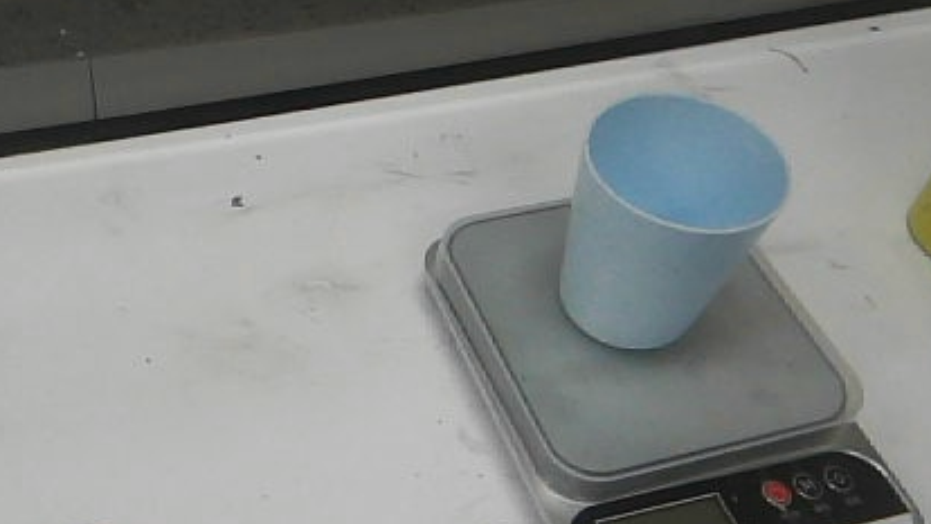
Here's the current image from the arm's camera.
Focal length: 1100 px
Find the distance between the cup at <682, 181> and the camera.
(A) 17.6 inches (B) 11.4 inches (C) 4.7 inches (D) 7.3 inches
(A)

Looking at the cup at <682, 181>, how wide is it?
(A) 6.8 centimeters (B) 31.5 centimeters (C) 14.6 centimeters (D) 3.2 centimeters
(A)

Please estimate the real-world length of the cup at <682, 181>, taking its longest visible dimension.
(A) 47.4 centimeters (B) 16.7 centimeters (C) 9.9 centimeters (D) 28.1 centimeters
(C)

